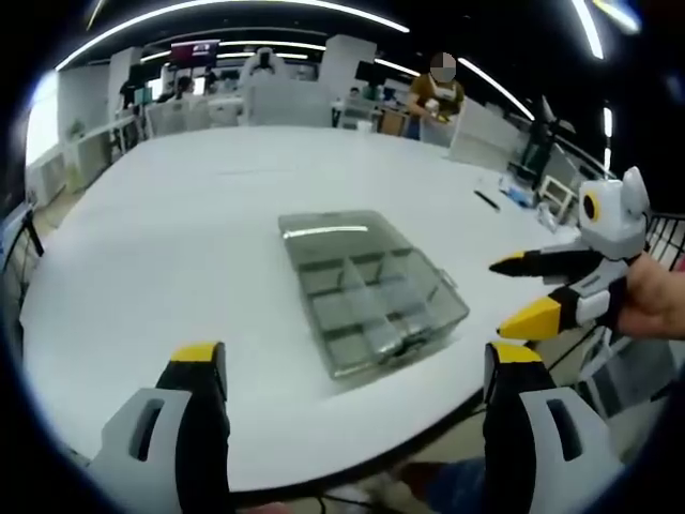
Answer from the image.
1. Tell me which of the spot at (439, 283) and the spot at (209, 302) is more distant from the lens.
The spot at (439, 283)
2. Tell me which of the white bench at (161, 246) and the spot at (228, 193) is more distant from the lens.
The spot at (228, 193)
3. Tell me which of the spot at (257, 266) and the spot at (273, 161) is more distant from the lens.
The spot at (273, 161)
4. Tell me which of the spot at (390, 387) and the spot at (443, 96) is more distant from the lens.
The spot at (443, 96)
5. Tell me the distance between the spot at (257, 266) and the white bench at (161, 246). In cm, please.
Roughly 17.2 centimeters
